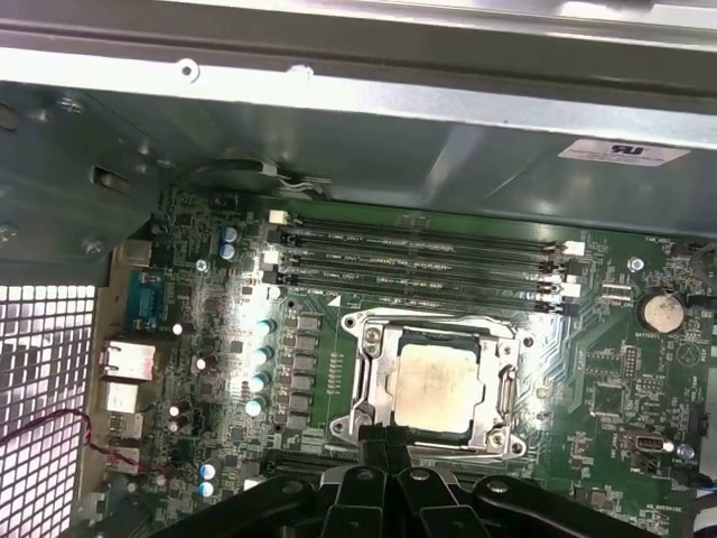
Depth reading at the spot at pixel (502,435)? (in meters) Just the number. 0.230
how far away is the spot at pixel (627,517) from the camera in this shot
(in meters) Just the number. 0.234
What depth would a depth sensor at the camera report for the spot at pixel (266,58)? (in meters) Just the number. 0.090
